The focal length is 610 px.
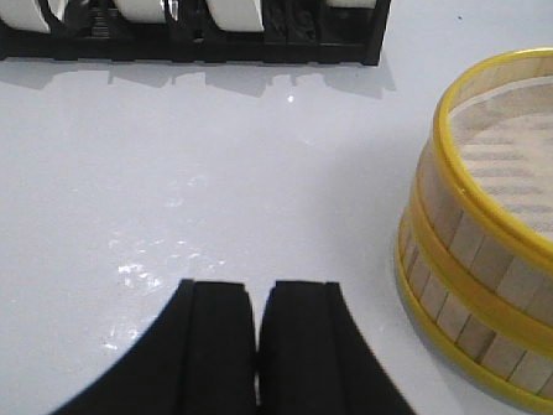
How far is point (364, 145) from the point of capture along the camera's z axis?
549 millimetres

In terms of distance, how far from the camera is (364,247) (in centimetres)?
46.6

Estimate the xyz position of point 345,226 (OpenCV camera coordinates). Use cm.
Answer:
(5.4, 1.5, 48.0)

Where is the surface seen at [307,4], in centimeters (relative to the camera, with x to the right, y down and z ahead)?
(3.4, -22.6, 67.2)

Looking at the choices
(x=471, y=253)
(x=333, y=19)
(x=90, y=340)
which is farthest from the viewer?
(x=333, y=19)

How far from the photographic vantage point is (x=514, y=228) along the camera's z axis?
1.035ft

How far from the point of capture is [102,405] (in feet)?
0.249

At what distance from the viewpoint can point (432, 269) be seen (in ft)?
1.268

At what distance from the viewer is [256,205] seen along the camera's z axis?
1.604ft

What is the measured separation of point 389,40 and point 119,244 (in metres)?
0.391

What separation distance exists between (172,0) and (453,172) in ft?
1.304

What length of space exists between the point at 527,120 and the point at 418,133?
13.3cm

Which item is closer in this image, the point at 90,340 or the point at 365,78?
the point at 90,340

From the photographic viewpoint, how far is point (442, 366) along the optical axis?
40.2 centimetres

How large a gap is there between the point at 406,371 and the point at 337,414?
335 millimetres

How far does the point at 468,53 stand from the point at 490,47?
0.032 meters

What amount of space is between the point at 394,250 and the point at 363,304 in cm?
5.7

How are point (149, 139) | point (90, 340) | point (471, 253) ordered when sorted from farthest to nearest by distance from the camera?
point (149, 139), point (90, 340), point (471, 253)

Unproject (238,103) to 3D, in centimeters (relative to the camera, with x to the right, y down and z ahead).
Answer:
(-3.7, -10.0, 58.0)

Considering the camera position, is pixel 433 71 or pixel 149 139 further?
pixel 433 71

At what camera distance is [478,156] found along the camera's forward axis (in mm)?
416

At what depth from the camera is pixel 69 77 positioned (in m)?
0.590

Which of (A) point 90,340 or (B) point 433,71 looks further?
(B) point 433,71
